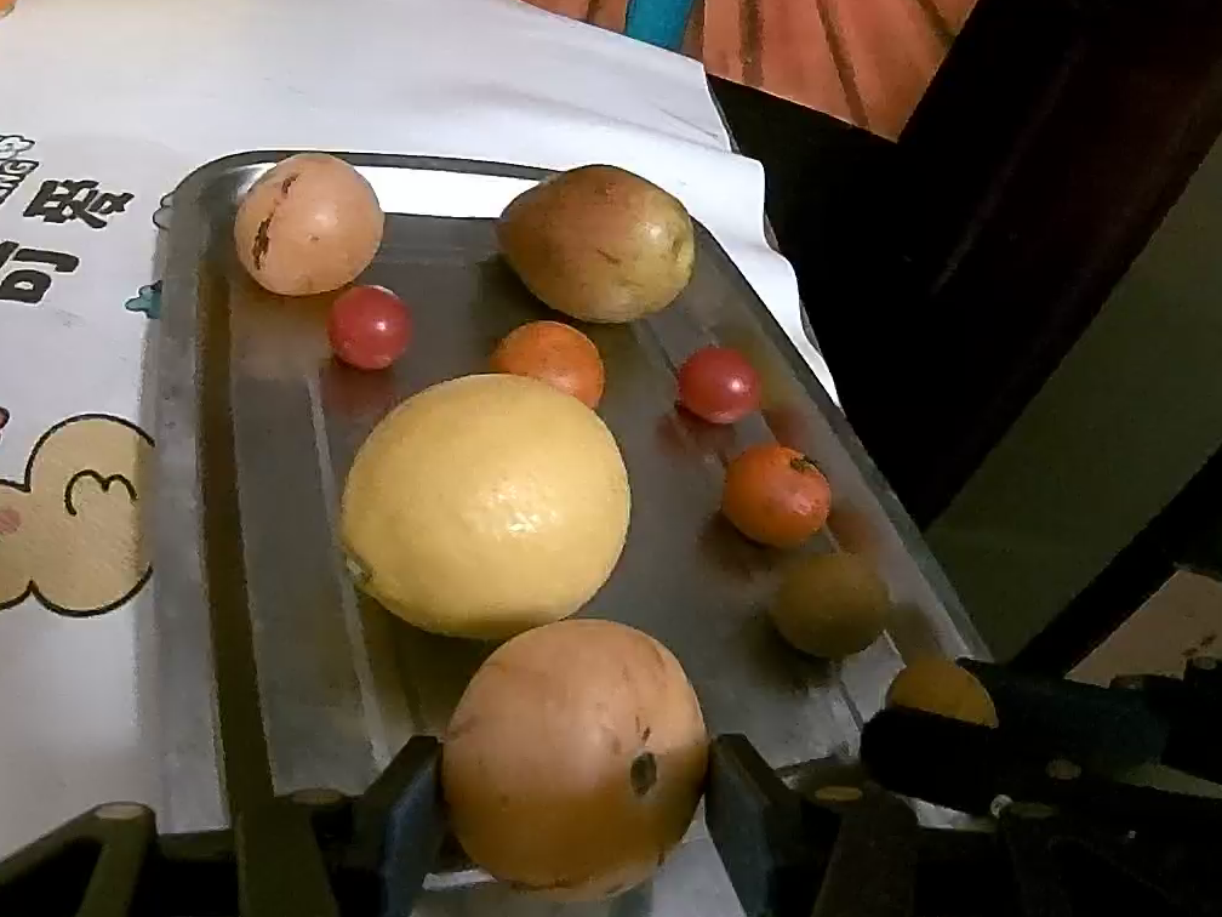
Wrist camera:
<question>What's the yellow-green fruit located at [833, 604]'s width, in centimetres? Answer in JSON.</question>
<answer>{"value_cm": 3}</answer>
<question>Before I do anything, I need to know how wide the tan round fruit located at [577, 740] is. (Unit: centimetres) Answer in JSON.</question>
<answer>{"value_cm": 4}</answer>
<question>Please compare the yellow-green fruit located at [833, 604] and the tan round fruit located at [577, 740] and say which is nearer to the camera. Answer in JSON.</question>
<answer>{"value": "tan round fruit"}</answer>
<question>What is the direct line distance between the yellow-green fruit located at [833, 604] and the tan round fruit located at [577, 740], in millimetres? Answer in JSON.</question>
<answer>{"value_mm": 110}</answer>
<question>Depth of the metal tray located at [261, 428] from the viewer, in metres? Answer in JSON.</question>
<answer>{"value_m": 0.23}</answer>
